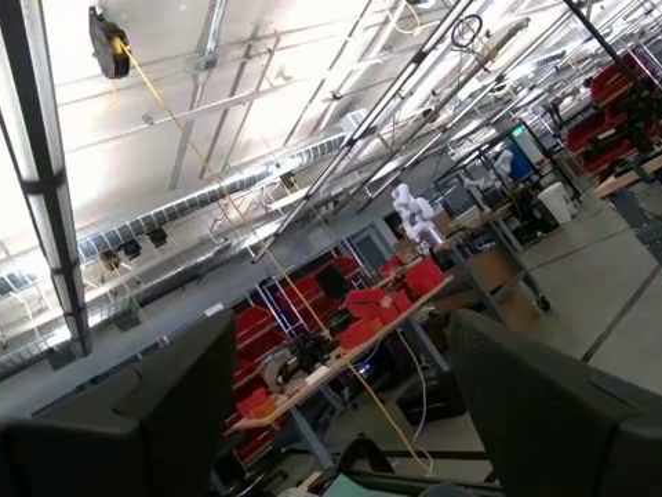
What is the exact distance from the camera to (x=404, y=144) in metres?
5.350

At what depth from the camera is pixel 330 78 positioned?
14.351 ft

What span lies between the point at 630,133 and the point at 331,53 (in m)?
2.488

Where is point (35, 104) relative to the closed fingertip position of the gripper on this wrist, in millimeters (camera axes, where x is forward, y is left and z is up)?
(1374, 1043, 526)

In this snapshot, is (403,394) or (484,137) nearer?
(403,394)

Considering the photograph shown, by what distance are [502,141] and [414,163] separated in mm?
1083

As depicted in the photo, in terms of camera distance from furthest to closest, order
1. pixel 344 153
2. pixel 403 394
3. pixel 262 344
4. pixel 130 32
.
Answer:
pixel 344 153 > pixel 262 344 > pixel 403 394 > pixel 130 32

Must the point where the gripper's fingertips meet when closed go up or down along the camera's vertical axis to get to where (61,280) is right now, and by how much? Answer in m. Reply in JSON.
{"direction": "down", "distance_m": 0.202}

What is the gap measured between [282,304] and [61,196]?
299.2 centimetres

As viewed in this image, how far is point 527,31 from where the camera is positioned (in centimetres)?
485.8

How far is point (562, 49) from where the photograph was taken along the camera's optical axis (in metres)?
5.140

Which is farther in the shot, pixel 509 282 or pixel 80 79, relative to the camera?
pixel 509 282

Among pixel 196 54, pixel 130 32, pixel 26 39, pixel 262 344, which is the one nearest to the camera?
pixel 26 39

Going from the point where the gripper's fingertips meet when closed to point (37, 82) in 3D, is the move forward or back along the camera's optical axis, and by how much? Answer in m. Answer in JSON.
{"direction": "forward", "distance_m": 1.314}

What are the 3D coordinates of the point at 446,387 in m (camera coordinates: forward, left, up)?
(3.071, -0.771, -0.939)

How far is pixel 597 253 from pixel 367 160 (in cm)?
261.7

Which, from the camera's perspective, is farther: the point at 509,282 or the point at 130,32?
the point at 509,282

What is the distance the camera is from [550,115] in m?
5.453

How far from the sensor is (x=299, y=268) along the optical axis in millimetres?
5087

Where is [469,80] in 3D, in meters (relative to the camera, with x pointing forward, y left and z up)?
(4.972, -1.495, 1.824)

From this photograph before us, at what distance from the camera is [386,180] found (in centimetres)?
556.8

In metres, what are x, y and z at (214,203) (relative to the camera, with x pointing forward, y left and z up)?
(4.521, 1.208, 0.461)

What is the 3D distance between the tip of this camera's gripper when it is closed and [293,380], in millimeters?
2742

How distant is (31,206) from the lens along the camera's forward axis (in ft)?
6.643

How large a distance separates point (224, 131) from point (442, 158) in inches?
109.81

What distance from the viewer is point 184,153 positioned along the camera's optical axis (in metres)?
3.928

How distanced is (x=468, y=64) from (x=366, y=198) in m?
1.832
